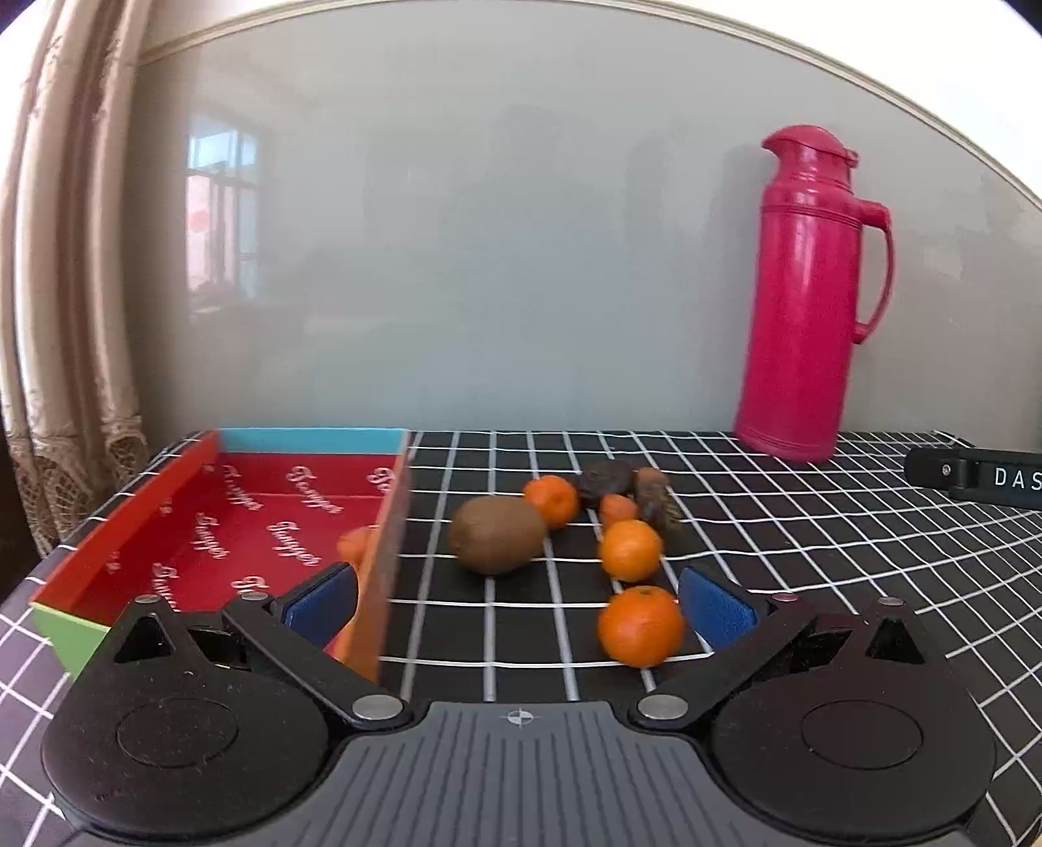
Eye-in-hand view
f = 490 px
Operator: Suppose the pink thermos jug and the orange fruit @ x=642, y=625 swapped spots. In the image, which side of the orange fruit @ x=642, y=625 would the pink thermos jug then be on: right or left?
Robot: left
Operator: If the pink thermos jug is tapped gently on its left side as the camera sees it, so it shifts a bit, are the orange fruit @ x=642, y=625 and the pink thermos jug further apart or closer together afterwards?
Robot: further apart
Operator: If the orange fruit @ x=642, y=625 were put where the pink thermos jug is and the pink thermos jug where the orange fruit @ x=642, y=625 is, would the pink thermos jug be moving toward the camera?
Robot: yes
